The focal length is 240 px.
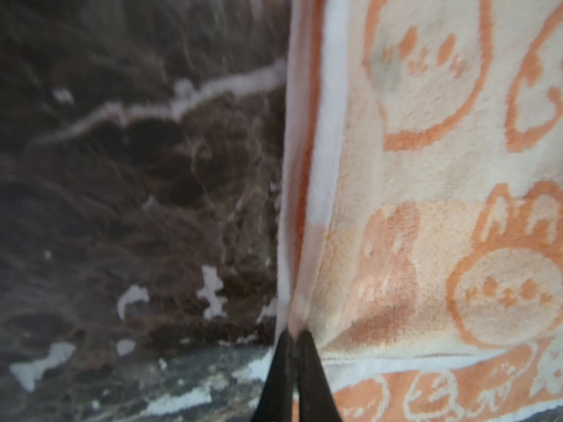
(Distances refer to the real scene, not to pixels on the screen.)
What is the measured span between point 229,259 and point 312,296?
0.034 m

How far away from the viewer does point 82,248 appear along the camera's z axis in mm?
71

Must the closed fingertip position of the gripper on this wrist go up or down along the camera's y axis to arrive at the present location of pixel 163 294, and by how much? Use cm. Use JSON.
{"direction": "up", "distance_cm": 2.5}

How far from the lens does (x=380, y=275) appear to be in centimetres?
9.1

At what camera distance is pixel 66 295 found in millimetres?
74

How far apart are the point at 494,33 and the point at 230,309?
12.0 centimetres

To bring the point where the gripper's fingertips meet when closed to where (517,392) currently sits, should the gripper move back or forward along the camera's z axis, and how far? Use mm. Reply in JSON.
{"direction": "forward", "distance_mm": 64}

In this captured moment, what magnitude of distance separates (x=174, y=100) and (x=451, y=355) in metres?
0.157

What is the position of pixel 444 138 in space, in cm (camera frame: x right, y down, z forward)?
(5.4, -2.2, 7.6)

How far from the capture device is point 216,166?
0.071 metres

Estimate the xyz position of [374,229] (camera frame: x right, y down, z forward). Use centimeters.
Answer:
(3.4, 0.6, 8.5)

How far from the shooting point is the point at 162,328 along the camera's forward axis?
8.5cm

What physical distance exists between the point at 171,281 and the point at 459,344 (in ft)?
0.428

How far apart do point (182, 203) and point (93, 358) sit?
0.198 feet

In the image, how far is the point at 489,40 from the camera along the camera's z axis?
0.069 m

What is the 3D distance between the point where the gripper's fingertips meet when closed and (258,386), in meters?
0.028

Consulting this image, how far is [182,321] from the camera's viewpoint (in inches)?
3.38

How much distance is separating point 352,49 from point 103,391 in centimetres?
13.6

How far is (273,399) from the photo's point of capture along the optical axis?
63 millimetres

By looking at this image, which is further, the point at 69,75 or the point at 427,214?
the point at 427,214

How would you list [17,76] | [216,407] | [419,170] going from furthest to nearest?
[216,407] → [419,170] → [17,76]

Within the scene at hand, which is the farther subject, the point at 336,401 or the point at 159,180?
the point at 336,401

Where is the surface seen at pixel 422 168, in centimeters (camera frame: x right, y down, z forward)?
(4.8, -1.3, 7.8)

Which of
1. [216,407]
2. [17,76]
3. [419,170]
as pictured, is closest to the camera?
[17,76]

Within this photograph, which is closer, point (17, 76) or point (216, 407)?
point (17, 76)

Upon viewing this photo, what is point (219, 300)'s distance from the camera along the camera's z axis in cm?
8.6

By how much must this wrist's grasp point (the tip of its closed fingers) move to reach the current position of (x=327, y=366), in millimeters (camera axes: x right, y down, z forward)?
(15, 11, 6)
